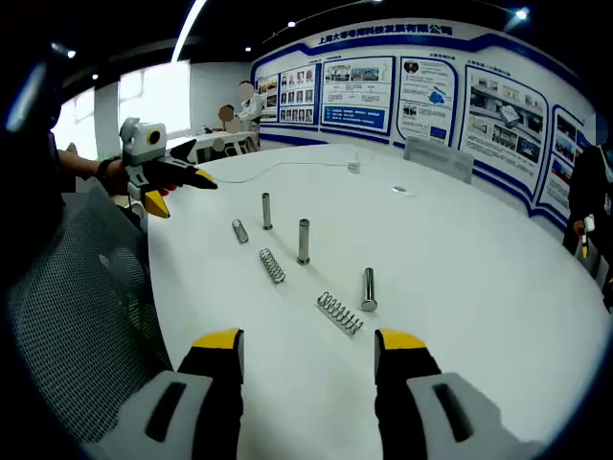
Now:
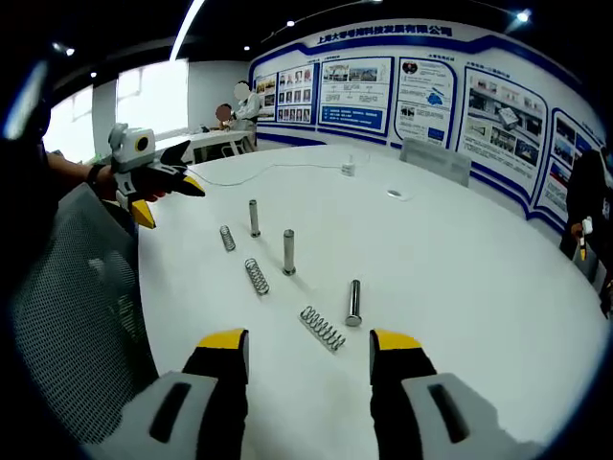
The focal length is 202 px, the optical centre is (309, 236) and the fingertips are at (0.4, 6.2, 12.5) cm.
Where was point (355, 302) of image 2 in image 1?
[370, 288]
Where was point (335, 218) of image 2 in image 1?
[344, 213]
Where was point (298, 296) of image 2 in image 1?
[313, 284]
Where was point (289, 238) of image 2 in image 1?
[304, 227]
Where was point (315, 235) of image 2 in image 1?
[326, 227]
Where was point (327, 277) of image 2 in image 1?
[340, 266]
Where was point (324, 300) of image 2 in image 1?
[339, 287]
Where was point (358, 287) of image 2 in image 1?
[371, 274]
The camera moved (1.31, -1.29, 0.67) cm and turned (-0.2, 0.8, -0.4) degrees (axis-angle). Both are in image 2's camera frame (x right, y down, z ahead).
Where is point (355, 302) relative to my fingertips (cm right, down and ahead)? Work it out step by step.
Match in image 1: (370, 288)
Lens distortion: small
With the camera's turn undone = (370, 288) rotated by (0.2, -0.8, 0.4) degrees = (367, 287)
Disparity in y = 287 − 302 = -15 px
Pixels from centre = 287 − 236 = 51 px
Depth = (focal length × move down − pixels from centre × move ahead) / disparity = (202 × (-1.29) − 51 × 0.67) / (-15) = (-260.58 − 34.17) / (-15) = -294.75 / (-15) = 19.6 cm
Right of the camera ≈ 4.7 cm
Down from the camera ≈ 6.8 cm
From the fingertips = (right, down, depth) − fingertips = (4.7, 6.8, 19.6) − (0.4, 6.2, 12.5) = (4.3, 0.6, 7.1) cm
Between the fingers? no
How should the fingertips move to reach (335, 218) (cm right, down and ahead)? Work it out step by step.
Match in image 1: (344, 213)
Lens distortion: small
With the camera's turn undone = (344, 213) rotated by (0.2, -0.8, 0.4) degrees = (341, 213)
Disparity in x = 341 − 335 = 6 px, too small to triangulate
Depth by eye ≈ 37.1 cm
Right of the camera = (x − centre x) × depth / focal length = (335 − 309) × 37.1 / 202 = 4.8 cm
Down from the camera = (y − centre y) × depth / focal length = (218 − 236) × 37.1 / 202 = -3.3 cm
From the fingertips = (right, down, depth) − fingertips = (4.8, -3.3, 37.1) − (0.4, 6.2, 12.5) = (4.4, -9.5, 24.6) cm
Between the fingers? no
